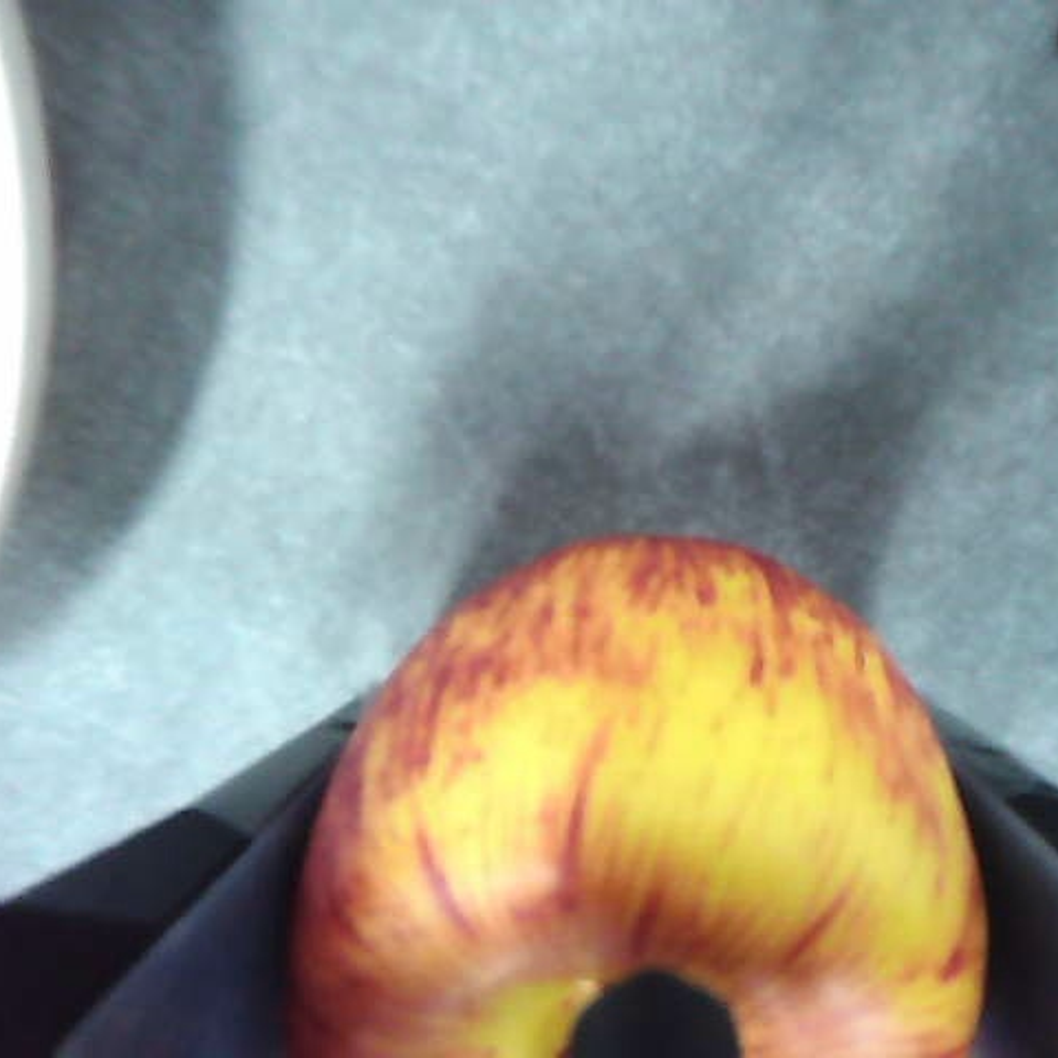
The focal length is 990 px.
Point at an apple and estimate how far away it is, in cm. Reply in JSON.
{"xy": [653, 759], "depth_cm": 7.9}
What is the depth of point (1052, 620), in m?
0.141
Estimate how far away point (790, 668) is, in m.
0.086
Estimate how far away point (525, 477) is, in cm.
13.6
